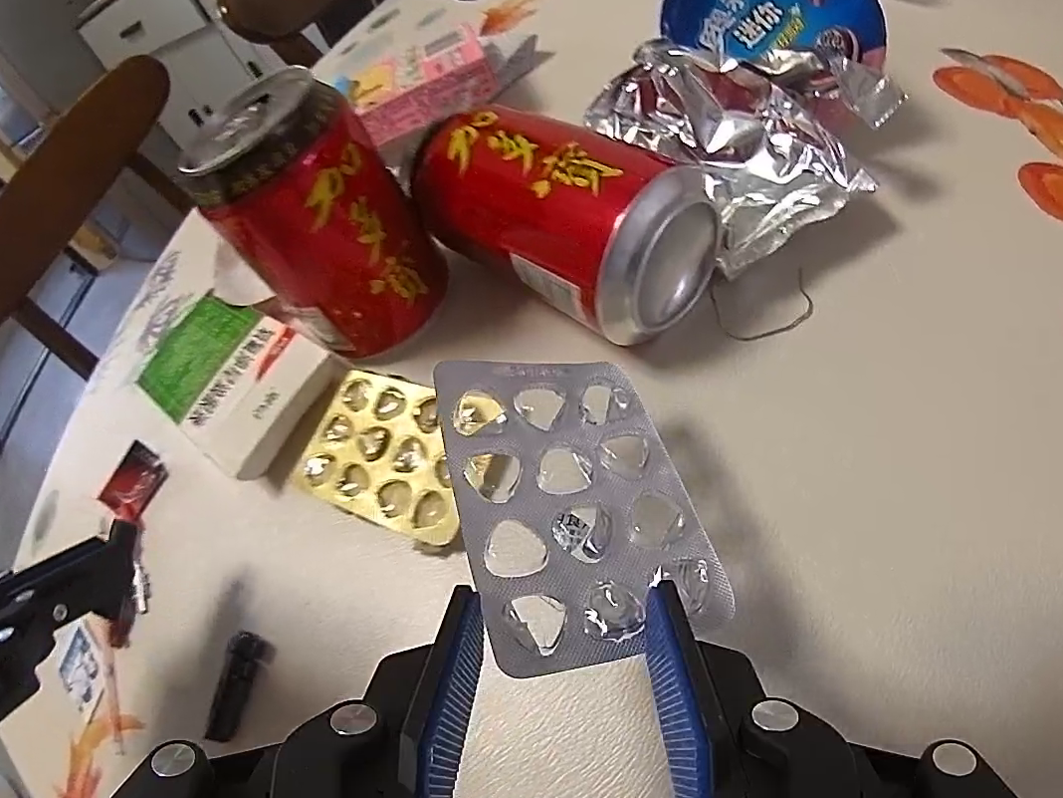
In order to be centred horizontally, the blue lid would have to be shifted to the left.
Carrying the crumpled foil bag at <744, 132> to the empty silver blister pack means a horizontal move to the left in the frame.
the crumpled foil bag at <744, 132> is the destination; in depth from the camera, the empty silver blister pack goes farther
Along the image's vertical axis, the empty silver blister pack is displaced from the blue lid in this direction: down.
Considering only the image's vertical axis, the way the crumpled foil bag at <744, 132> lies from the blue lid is down.
